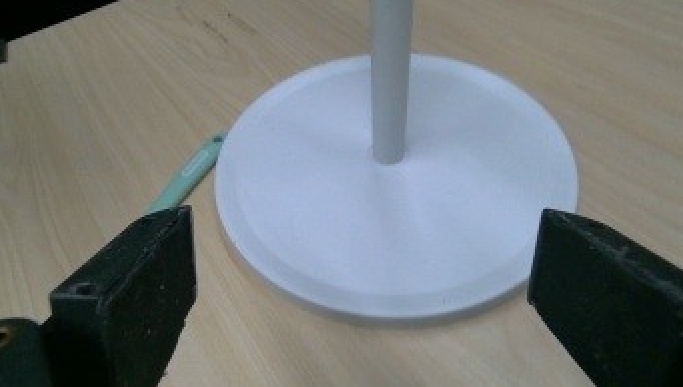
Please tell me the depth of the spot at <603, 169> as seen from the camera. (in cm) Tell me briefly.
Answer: Roughly 26.1cm.
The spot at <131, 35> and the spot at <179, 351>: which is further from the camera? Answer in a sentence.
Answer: That's the spot at <131, 35>.
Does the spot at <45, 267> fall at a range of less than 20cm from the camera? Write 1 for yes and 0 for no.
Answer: 0
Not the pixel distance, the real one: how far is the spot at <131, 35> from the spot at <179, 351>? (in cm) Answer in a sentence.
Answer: That's roughly 31.8cm.
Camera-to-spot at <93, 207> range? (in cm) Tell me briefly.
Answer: About 26.4cm from the camera.
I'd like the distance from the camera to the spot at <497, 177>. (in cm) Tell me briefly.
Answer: Somewhere near 24.8cm.
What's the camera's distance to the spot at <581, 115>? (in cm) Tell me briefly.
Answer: Close to 29.1cm.
